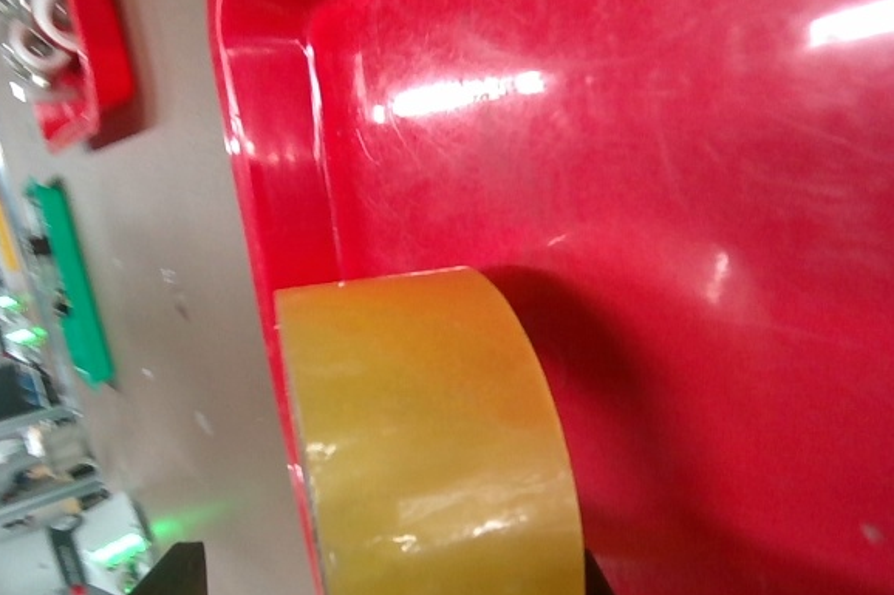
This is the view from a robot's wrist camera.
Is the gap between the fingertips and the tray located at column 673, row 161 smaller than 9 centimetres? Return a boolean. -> false
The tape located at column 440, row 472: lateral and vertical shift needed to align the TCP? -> 1.3 centimetres right, 4.3 centimetres up
